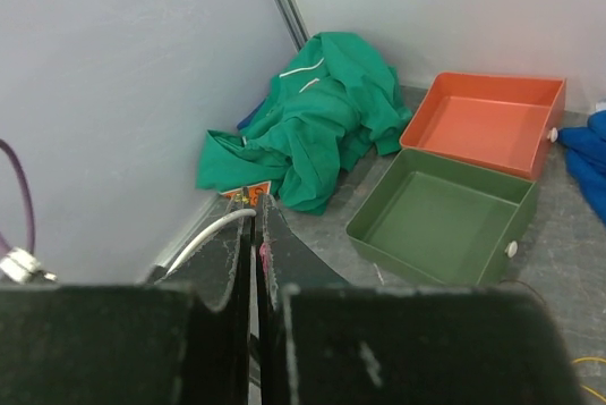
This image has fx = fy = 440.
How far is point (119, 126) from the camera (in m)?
0.80
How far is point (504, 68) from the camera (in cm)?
75.5
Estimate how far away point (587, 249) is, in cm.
55.2
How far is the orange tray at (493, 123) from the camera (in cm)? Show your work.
True span ≈ 20.3 cm
Edges: (425, 98), (550, 130)
Span in pixels = √((550 - 425)² + (130 - 98)²) = 129 px
Distance from the camera = focal length × true span / span in pixels = 440 × 20.3 / 129 = 69.2 cm
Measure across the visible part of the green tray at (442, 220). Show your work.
True span ≈ 20.8 cm
Edges: (365, 202), (516, 243)
Span in pixels = √((516 - 365)² + (243 - 202)²) = 156 px
